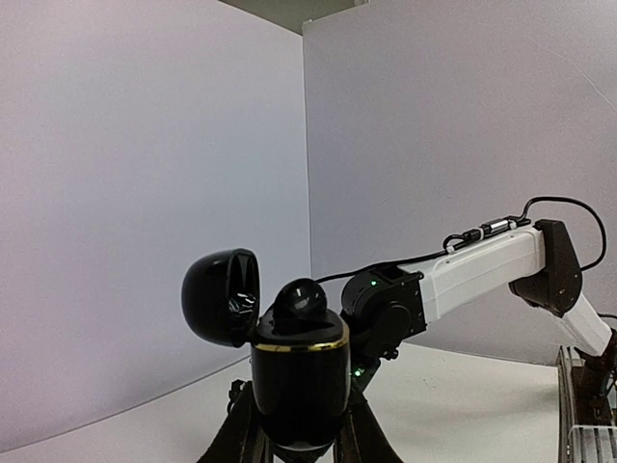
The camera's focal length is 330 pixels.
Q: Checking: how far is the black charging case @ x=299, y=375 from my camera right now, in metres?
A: Around 0.06 m.
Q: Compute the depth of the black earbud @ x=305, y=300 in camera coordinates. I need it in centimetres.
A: Around 8 cm.
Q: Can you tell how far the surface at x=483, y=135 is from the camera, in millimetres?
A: I'd estimate 670 mm.
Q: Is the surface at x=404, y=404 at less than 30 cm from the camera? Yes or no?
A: No
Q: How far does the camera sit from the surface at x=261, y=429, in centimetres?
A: Around 7 cm.
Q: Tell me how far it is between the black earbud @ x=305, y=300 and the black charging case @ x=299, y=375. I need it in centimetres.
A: About 2 cm, straight-line.
